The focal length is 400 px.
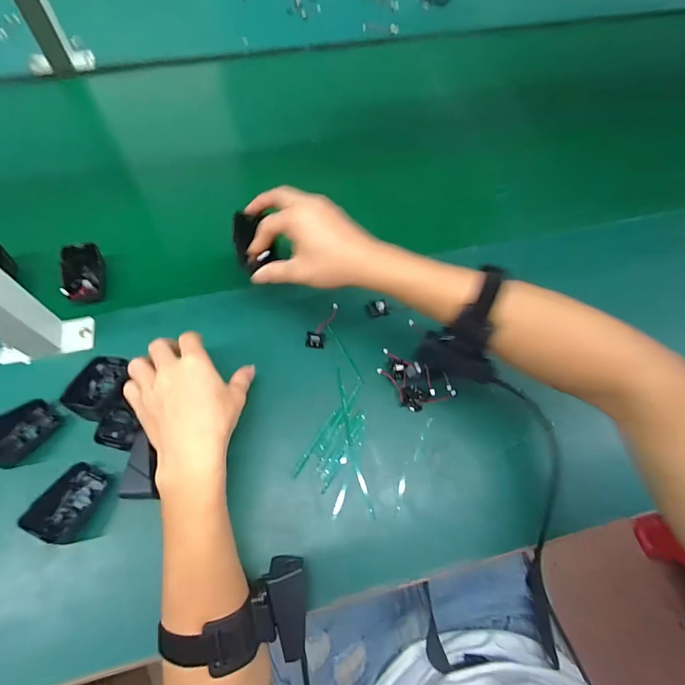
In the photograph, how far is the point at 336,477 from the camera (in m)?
0.41

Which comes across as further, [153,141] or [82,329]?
[153,141]

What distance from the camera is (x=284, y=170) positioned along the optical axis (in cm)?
81.7

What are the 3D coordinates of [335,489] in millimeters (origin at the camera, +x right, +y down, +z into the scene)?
(-8, 146, 408)

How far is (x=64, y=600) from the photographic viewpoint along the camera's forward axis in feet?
1.22

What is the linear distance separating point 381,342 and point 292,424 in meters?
0.14

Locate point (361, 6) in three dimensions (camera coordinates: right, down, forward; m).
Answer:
(0.038, -0.694, 0.802)

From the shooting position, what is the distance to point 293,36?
2.515ft

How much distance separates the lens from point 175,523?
0.30m

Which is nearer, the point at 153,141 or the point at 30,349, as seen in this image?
the point at 30,349

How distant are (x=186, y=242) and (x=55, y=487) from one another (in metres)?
0.61

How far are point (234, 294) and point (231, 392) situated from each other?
168 mm

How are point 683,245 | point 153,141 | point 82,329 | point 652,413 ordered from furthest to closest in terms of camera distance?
1. point 153,141
2. point 683,245
3. point 82,329
4. point 652,413

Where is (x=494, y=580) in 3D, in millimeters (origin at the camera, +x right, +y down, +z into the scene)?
(187, 293, 521)

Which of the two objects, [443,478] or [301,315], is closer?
[443,478]

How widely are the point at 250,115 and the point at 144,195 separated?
0.899ft

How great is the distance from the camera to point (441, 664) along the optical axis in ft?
1.39

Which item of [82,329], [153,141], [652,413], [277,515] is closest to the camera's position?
[652,413]

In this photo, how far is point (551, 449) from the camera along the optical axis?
37.3cm

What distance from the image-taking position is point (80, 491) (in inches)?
15.59

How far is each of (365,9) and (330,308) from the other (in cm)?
71.4

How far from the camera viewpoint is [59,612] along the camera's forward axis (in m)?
0.37

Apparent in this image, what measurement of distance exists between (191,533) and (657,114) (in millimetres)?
1370
